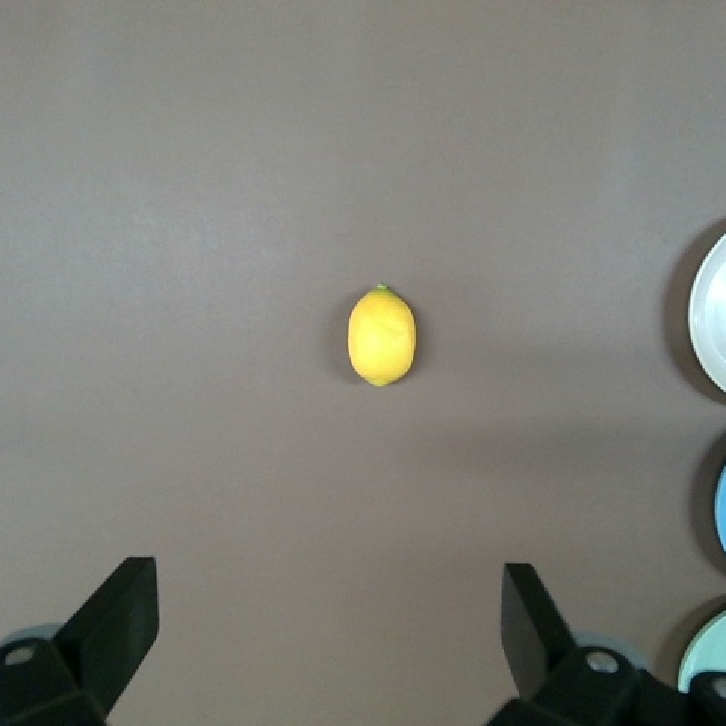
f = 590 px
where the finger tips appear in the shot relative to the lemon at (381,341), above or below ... below
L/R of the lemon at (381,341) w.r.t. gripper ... right
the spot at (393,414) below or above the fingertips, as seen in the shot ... above
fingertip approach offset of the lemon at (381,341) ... 0.362 meters
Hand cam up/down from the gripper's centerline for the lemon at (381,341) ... up
